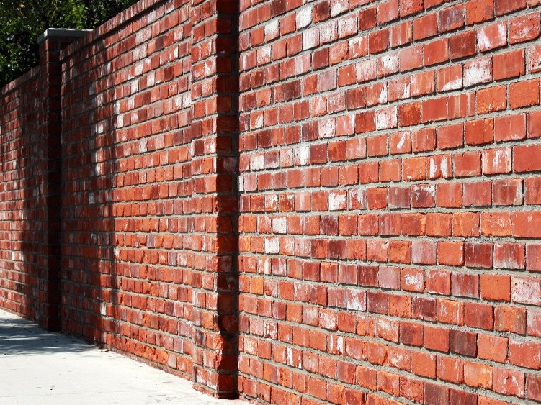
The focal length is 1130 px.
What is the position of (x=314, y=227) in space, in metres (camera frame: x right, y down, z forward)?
(0.25, 0.14, 6.43)

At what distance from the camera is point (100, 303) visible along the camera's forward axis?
424 inches

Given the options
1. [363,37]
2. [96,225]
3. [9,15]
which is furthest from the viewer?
[9,15]

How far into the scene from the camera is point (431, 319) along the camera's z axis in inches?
207

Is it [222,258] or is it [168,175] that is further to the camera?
[168,175]

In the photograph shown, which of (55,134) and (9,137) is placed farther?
(9,137)

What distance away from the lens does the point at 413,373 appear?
540 cm

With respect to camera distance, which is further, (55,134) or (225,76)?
(55,134)

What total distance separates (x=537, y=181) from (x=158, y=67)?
5145 mm

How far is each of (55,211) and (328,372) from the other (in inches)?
259

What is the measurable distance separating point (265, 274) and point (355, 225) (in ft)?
4.08

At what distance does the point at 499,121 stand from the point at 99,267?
663cm

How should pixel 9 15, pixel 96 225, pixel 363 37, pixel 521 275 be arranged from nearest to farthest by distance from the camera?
pixel 521 275, pixel 363 37, pixel 96 225, pixel 9 15

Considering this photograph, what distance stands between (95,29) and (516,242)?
278 inches

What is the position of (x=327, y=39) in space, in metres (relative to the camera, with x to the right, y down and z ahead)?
(0.32, -0.91, 6.26)

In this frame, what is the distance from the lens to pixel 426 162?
5.27 m

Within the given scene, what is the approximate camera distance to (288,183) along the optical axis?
6.74 m

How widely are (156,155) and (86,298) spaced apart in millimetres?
2681

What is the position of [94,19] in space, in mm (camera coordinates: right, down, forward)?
(-4266, -4445, 27648)

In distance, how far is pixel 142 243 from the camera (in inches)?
373

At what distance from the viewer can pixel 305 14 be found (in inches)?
257

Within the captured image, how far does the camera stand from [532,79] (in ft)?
14.8

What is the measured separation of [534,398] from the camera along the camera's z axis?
4519 millimetres
